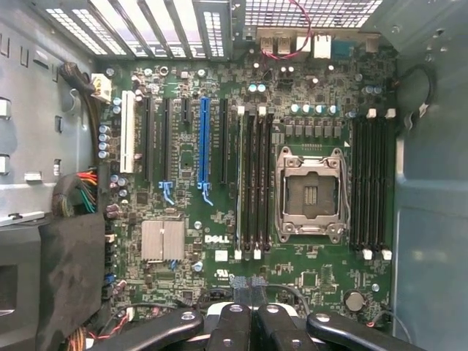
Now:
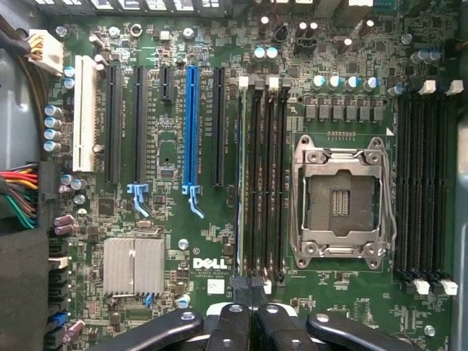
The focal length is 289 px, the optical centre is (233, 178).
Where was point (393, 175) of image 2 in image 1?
[349, 175]
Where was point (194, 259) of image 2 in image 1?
[206, 236]
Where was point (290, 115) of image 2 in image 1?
[275, 132]
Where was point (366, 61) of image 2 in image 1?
[329, 93]
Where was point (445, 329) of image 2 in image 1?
[387, 286]
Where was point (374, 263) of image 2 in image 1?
[336, 239]
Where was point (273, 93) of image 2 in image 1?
[262, 118]
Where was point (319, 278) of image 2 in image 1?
[295, 249]
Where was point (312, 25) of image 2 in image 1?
[290, 68]
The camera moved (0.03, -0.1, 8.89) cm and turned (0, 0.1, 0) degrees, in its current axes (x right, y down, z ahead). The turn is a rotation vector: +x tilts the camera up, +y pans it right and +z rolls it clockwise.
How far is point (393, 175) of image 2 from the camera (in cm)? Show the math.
In image 1: (349, 175)
Lens distortion: small
Without the rotation = (349, 175) rotated by (0, -0.1, 0) degrees = (348, 175)
Parallax in x = 348 - 393 = -45 px
Pixels from centre = 348 - 233 = 115 px
Depth = (focal length * move right - pixels from centre * move ahead) / parallax = (289 * 0.03 - 115 * 8.89) / (-45) = (8.67 - 1022.35) / (-45) = -1013.68 / (-45) = 22.5 cm
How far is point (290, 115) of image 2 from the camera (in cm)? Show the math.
In image 1: (275, 132)
Lens distortion: small
Without the rotation = (275, 132) rotated by (0, -0.1, 0) degrees = (274, 132)
Parallax in y = 132 - 115 = 17 px
Pixels from centre = 132 - 178 = -46 px
Depth = (focal length * move down - pixels from centre * move ahead) / parallax = (289 * (-0.1) - (-46) * 8.89) / 17 = (-28.9 - (-408.94)) / 17 = 380.04 / 17 = 22.4 cm
